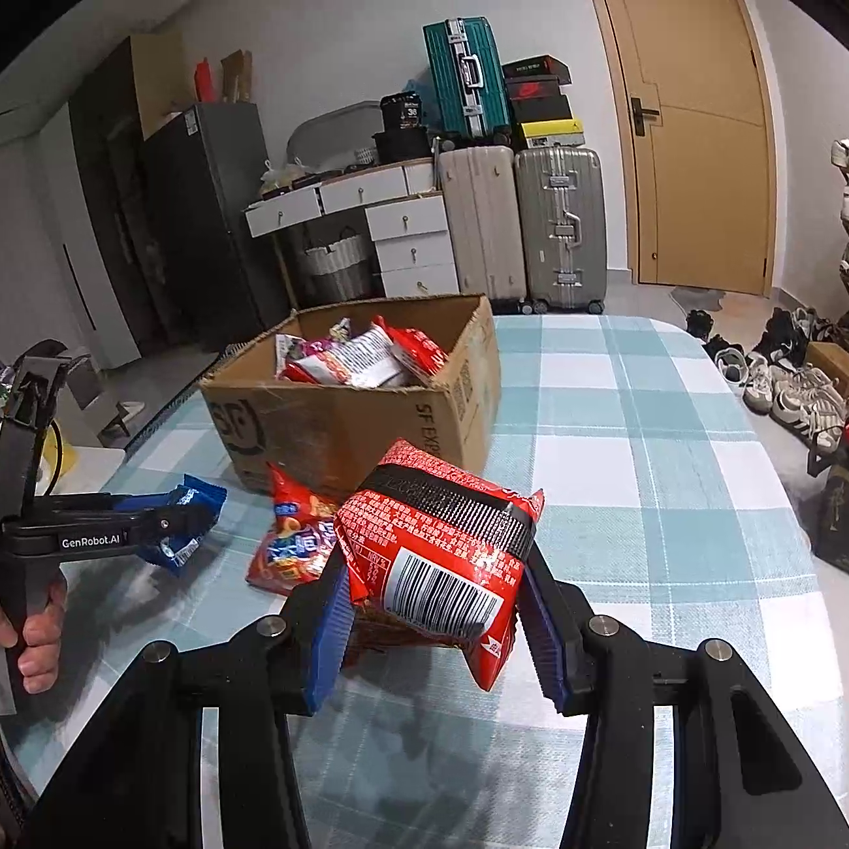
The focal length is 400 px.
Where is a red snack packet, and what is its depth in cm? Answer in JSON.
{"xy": [443, 578], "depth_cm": 9.3}
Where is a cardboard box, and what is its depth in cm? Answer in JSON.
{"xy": [327, 434], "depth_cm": 23.5}
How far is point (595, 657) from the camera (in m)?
0.066
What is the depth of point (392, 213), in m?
1.487
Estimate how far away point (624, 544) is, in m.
0.218
